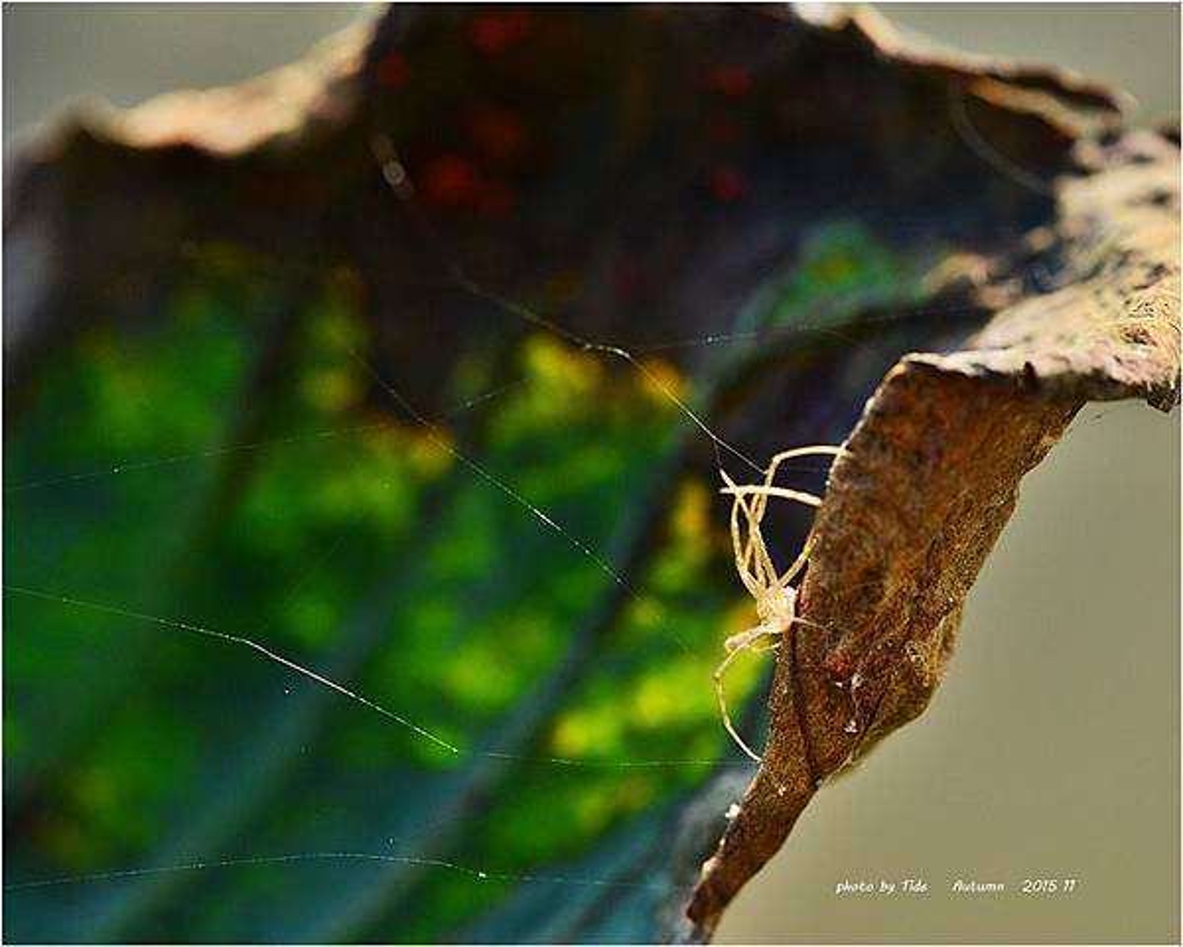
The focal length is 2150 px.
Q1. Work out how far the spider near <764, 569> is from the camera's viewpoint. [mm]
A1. Roughly 147 mm.

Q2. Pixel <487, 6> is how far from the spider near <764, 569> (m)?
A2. It comes to 0.057 m.

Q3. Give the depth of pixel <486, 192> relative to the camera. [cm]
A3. Looks like 18.5 cm.

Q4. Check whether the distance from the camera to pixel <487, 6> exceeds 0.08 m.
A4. yes

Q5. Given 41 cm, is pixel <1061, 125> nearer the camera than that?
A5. yes

